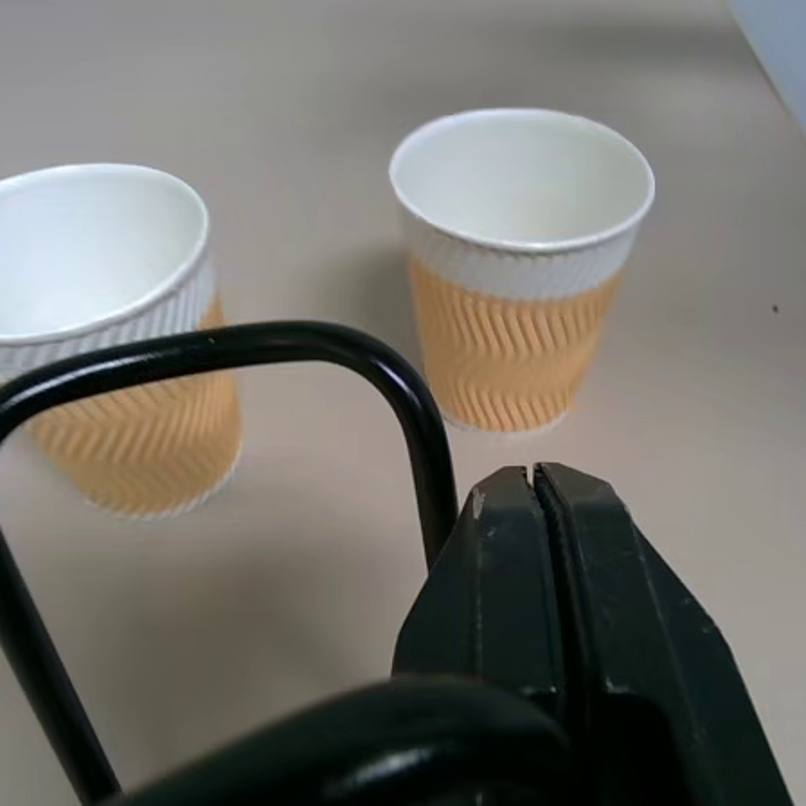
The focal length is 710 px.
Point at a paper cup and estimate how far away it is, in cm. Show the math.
Position in the image: (522, 202)
Edges: (510, 110), (564, 413)
Span in the image = √((564 − 510)² + (413 − 110)²) = 308 px
Real span ≈ 9.8 cm
Distance from the camera = focal length × real span / span in the image = 710 × 9.8 / 308 = 22.6 cm
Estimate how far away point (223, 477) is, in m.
0.23
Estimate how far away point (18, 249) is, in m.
0.20
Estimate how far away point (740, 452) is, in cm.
23.6
